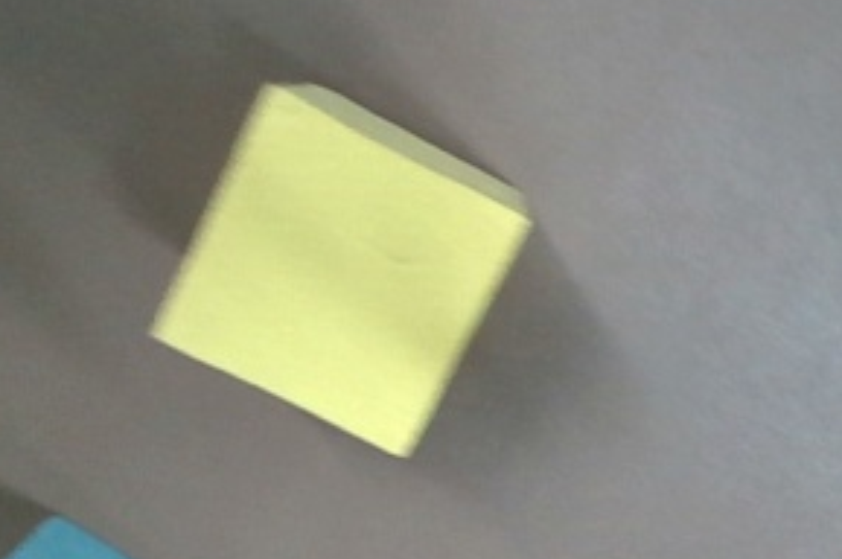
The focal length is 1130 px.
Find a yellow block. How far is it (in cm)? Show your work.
Position in the image: (348, 263)
Opposite edges: (214, 200), (472, 329)
Span in the image = √((472 − 214)² + (329 − 200)²) = 288 px
Physical span ≈ 6.0 cm
Depth = focal length × physical span / span in the image = 1130 × 6.0 / 288 = 23.5 cm
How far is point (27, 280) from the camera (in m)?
0.297
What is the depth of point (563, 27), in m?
0.285
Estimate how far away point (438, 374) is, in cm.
24.6
